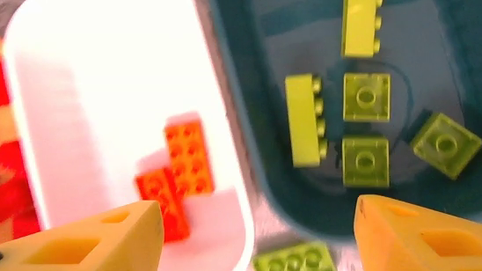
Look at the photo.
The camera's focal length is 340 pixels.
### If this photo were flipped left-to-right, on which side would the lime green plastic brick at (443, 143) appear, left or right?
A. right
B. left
B

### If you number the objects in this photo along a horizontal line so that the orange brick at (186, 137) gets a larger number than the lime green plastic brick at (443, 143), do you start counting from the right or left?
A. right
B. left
A

